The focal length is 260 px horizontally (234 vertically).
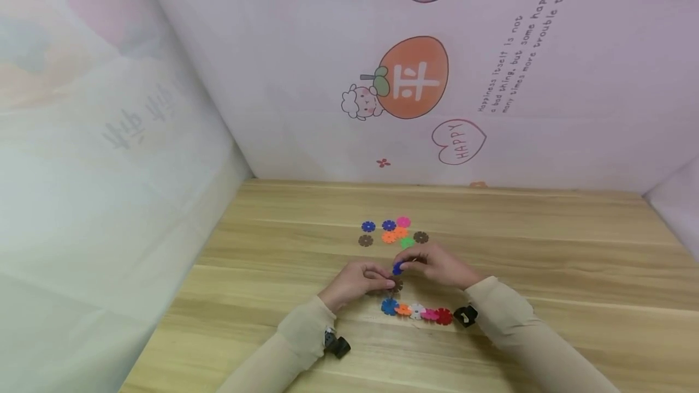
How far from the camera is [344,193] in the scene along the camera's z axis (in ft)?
2.290

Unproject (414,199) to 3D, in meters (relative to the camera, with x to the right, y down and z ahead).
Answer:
(0.182, 0.011, 0.661)

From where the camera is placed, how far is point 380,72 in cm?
46.4

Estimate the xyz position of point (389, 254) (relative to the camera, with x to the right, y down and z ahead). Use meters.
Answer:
(0.100, 0.140, 0.557)

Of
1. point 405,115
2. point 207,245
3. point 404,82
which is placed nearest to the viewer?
point 404,82

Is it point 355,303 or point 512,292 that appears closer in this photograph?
point 512,292

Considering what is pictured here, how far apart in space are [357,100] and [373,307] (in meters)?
0.445

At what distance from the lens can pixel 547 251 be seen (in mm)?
532

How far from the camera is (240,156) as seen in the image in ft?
2.404

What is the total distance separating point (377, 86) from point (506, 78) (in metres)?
0.220

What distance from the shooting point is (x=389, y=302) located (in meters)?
0.470

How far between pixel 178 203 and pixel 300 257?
10.82 inches

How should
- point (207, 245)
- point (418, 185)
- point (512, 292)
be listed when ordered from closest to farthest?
point (512, 292), point (207, 245), point (418, 185)

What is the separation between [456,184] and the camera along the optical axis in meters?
0.675

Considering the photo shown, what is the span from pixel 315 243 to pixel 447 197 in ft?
1.155

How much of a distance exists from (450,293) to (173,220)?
55.2 centimetres

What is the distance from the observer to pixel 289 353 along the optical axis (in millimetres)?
377

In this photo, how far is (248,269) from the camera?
1.792ft

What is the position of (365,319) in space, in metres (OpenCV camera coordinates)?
(0.041, 0.249, 0.472)

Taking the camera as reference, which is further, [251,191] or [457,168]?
[251,191]

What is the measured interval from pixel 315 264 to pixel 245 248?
171mm

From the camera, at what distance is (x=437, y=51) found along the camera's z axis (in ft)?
1.377

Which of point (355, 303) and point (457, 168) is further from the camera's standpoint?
point (457, 168)
